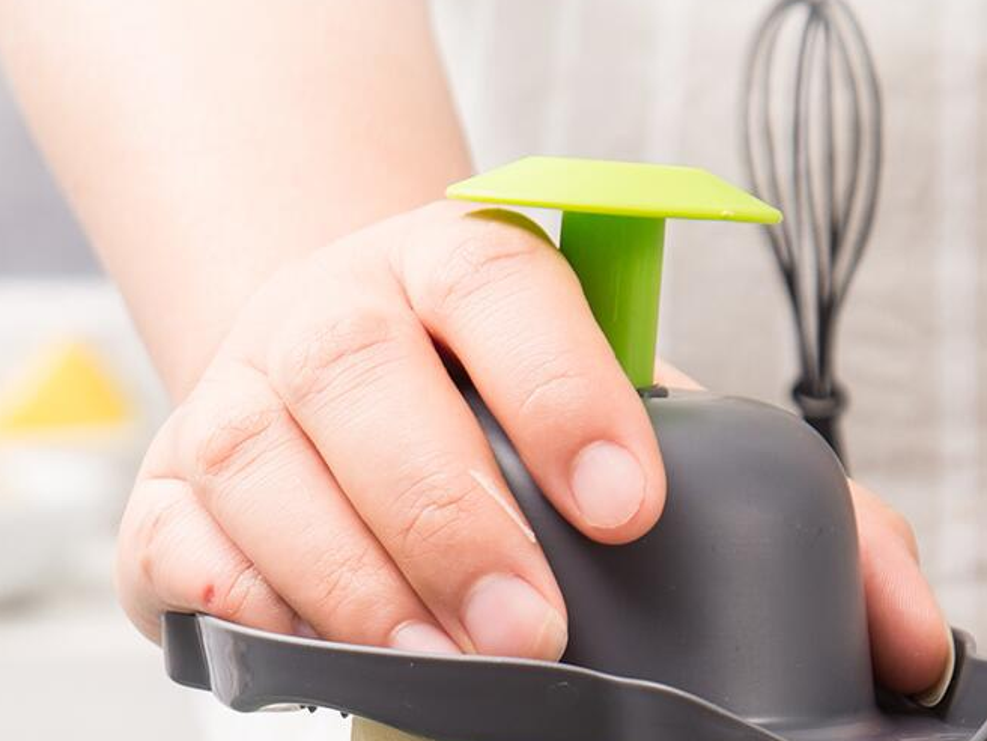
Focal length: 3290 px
Question: How far back from the lens is the green vertical stem?
Answer: About 476 millimeters.

